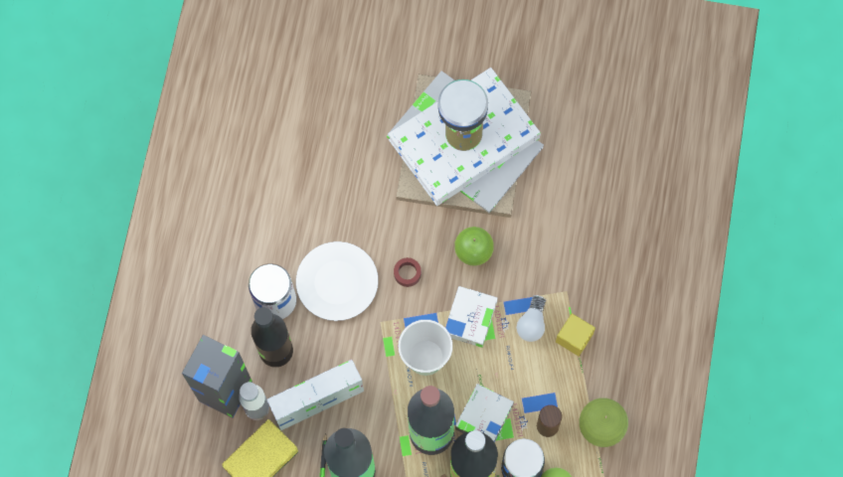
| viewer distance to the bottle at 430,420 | 2.85 m |
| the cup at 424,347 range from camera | 3.11 m |
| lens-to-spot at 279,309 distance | 3.07 m |
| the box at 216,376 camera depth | 2.89 m |
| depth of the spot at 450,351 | 3.03 m |
